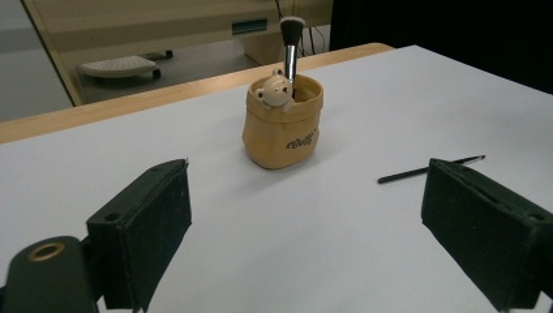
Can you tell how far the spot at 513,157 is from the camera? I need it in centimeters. I'd estimate 33.8 cm.
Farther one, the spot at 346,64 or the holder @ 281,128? The spot at 346,64 is further away.
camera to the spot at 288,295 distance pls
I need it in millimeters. I'd say 203 mm.
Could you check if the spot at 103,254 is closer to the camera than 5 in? yes
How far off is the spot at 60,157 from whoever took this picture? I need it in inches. Close to 12.2 in.
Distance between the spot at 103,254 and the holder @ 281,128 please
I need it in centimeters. I get 21.9 cm.
